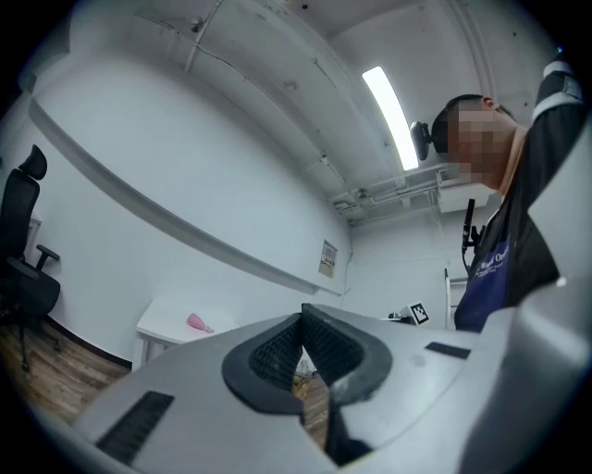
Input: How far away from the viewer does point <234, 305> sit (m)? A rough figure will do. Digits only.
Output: 1.29
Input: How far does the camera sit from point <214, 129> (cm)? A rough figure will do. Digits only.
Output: 118
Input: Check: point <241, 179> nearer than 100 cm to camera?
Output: No
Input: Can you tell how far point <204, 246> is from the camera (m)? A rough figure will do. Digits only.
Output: 1.19
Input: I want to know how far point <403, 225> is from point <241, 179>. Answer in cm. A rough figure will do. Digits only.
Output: 283
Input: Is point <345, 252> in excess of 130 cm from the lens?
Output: Yes
